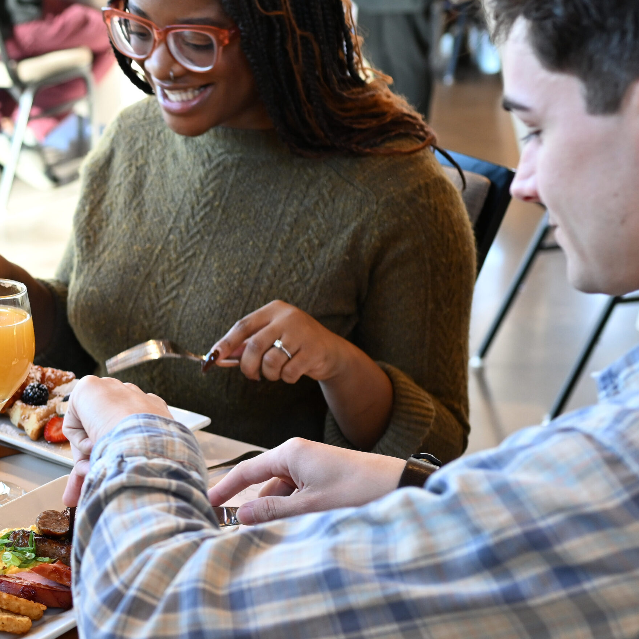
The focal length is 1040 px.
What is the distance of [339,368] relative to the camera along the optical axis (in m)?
1.43

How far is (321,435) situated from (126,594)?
107cm

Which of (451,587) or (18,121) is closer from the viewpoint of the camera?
(451,587)

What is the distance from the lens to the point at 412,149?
5.33 feet

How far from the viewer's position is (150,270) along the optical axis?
1697 millimetres

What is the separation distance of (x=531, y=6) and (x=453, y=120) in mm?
6040

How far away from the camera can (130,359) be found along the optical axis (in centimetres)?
143

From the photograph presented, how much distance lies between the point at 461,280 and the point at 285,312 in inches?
12.9

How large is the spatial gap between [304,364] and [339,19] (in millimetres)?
572

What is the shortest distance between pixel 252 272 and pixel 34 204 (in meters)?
3.38

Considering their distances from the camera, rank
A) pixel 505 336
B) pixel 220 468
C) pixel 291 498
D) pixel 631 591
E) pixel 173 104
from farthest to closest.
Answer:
pixel 505 336 → pixel 173 104 → pixel 220 468 → pixel 291 498 → pixel 631 591

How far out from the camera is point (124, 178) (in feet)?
5.94

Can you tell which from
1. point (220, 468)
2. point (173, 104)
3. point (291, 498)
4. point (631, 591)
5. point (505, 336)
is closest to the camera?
point (631, 591)

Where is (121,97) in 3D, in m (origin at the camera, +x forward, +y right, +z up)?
(5.10, -0.96, 1.08)

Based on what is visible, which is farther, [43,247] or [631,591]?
[43,247]

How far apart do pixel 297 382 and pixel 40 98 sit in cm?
381

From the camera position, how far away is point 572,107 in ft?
2.16

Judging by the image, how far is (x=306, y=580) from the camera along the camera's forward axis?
0.60 meters

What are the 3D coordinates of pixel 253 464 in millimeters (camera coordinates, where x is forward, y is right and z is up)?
(1015, -65, -143)

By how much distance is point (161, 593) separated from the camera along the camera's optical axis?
0.63m

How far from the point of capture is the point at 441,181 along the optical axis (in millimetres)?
1607

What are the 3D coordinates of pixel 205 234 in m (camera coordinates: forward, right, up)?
(1.69, -0.18, 0.14)

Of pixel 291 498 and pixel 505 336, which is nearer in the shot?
pixel 291 498
